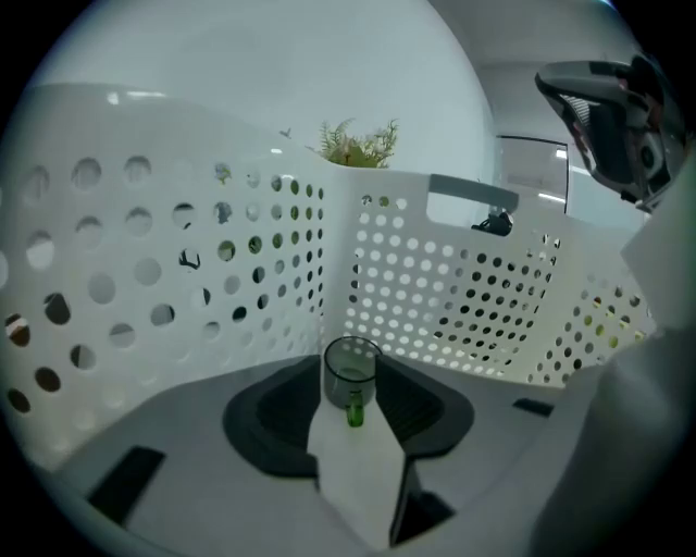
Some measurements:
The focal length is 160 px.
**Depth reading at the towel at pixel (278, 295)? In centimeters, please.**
No towel visible

**Any basket in view?**
Yes

